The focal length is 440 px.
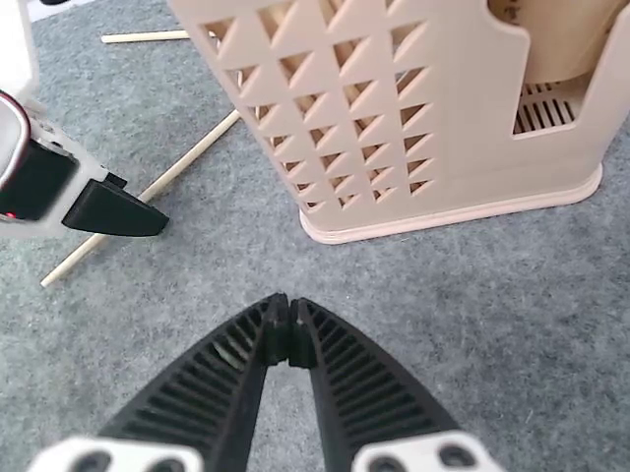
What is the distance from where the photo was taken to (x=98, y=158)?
0.986 ft

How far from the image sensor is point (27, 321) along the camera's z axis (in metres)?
0.251

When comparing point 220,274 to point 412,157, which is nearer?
point 412,157

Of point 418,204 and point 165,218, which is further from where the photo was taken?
point 165,218

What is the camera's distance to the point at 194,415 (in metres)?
0.085

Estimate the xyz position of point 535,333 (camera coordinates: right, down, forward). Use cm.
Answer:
(8.7, 4.0, 18.4)

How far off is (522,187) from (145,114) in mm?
248

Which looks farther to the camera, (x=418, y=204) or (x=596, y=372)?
(x=418, y=204)

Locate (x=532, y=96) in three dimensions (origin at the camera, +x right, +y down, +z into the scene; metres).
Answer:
(0.080, -0.054, 0.173)

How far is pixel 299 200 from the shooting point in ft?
0.647

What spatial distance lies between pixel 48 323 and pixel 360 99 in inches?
8.48

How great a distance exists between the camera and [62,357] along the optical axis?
0.235m

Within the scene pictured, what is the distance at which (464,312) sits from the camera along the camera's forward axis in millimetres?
195

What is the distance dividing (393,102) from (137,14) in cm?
32.3

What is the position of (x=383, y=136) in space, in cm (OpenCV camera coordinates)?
(2.1, -3.6, 15.9)

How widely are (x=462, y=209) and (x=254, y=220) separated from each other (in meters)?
0.110

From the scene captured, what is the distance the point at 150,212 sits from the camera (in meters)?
0.236

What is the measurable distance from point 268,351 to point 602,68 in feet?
0.438

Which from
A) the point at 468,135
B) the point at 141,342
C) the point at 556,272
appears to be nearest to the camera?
the point at 468,135

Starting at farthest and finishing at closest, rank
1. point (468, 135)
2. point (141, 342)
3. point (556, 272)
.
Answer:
point (141, 342), point (556, 272), point (468, 135)

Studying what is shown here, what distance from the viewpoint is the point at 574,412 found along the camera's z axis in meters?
0.168

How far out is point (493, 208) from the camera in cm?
20.8

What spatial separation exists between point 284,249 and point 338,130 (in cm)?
9.2
